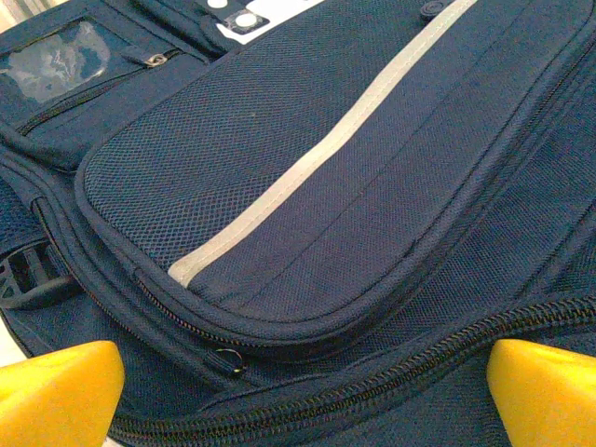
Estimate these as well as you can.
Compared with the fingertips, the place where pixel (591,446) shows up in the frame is lower.
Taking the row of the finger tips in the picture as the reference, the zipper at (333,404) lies below it.
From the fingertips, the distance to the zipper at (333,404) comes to 1.3 cm.
